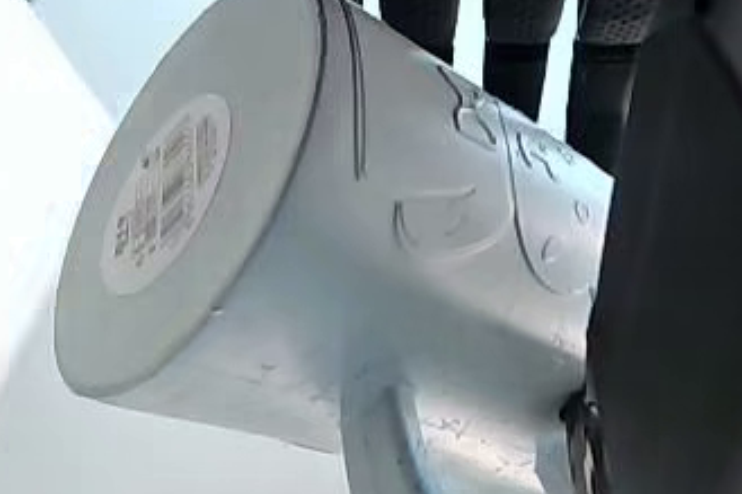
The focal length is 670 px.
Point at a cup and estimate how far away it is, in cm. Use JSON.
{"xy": [305, 242], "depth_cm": 7.4}
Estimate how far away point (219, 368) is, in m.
0.08
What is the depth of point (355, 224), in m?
0.08
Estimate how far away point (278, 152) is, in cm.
7.5
